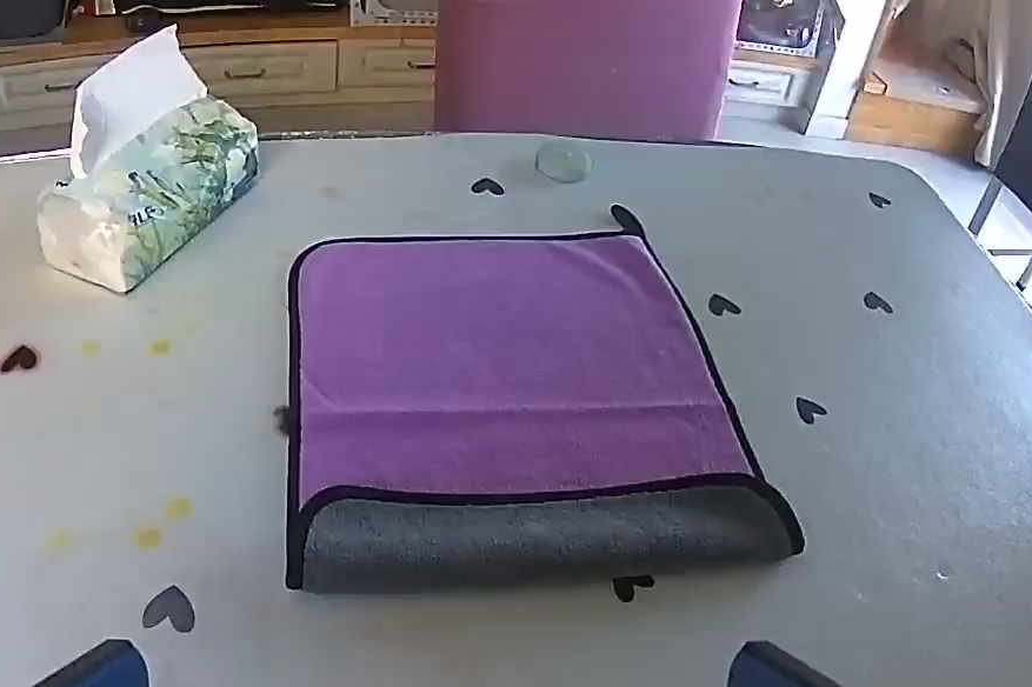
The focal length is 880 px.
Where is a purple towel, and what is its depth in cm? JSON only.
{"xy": [501, 411], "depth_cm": 55.3}
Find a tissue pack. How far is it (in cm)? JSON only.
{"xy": [148, 182], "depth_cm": 58.2}
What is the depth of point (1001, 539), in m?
0.52
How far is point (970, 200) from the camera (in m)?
2.38
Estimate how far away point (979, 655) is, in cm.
46.0
